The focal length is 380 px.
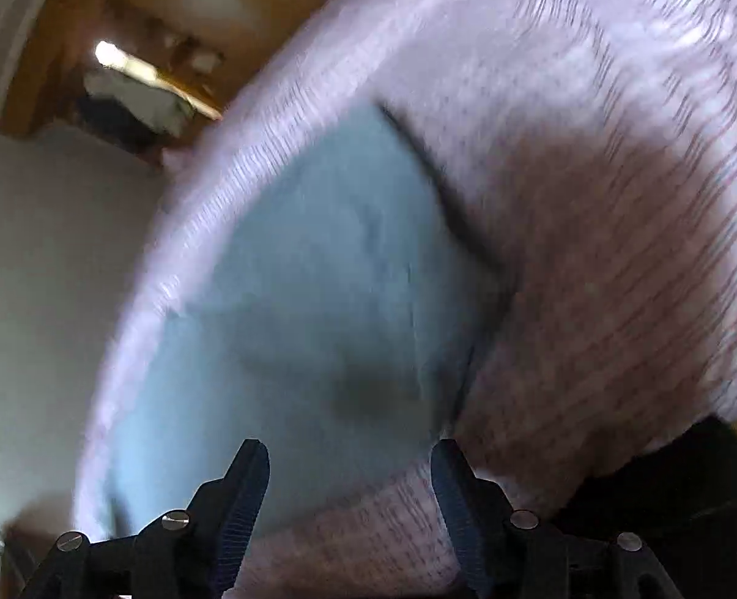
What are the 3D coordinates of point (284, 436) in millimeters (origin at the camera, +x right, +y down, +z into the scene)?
(-41, 67, 173)

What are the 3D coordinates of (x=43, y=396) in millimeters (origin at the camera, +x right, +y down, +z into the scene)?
(-1691, 434, 1370)

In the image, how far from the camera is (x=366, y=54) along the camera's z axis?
0.304 metres

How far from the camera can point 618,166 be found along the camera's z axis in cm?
9.6

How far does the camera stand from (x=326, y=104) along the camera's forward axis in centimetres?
31.7

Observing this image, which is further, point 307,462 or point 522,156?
point 307,462

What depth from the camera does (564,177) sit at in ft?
0.360

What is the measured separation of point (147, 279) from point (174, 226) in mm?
128

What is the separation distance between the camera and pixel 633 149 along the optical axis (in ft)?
0.301

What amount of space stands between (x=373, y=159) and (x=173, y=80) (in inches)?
128.95

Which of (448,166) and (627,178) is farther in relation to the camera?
(448,166)

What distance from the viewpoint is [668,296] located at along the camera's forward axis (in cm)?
8.1

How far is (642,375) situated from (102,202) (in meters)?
3.331

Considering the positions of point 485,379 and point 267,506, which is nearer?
point 485,379

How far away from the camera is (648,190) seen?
3.44 inches

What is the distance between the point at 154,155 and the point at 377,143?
12.190 feet

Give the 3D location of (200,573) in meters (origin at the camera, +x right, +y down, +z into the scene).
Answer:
(-0.035, 0.056, 0.057)

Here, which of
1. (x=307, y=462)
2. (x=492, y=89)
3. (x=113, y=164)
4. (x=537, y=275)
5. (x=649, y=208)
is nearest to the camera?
(x=649, y=208)

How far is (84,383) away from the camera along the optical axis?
5.282 ft

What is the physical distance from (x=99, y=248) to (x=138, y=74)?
1.578 meters

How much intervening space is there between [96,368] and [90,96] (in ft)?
7.583

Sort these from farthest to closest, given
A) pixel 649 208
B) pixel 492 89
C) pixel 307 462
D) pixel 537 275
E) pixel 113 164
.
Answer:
pixel 113 164 > pixel 307 462 > pixel 492 89 > pixel 537 275 > pixel 649 208

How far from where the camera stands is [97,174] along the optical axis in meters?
2.532
